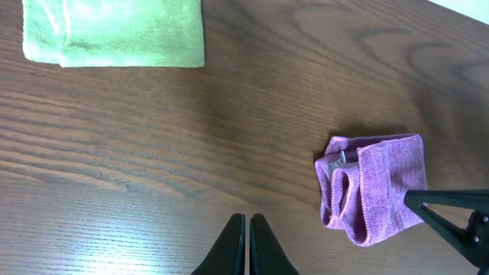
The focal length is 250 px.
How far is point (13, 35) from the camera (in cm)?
24.4
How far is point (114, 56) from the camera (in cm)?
23.9
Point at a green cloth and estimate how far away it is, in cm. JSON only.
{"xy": [84, 33], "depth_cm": 24.2}
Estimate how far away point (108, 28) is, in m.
0.247
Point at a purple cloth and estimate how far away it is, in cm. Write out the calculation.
Pixel: (365, 187)
Opposite edges: (369, 137), (373, 244)
Span in pixels = sqrt((373 - 369)**2 + (244 - 137)**2) = 107 px
Physical span ~ 12.7 cm
Depth = focal length * physical span / span in pixels = 250 * 12.7 / 107 = 29.7 cm
